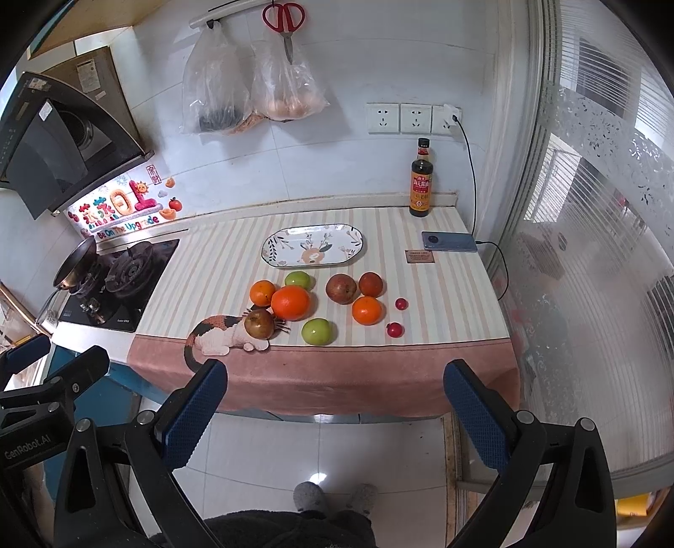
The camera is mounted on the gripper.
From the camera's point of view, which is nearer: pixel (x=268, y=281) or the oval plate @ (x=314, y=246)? pixel (x=268, y=281)
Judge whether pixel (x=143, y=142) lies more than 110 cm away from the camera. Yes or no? no
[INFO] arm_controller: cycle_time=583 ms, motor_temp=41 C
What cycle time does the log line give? The cycle time is 583 ms.
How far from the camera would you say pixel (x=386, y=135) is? 62.6 cm
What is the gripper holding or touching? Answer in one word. Nothing
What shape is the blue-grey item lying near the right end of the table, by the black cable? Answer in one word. Rectangular
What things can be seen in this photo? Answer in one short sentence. There are various fruits, a patterned tray, a bottle, a stove with a pan, hanging plastic bags and red-handled scissors.
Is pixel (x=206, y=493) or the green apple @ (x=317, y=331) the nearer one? the green apple @ (x=317, y=331)
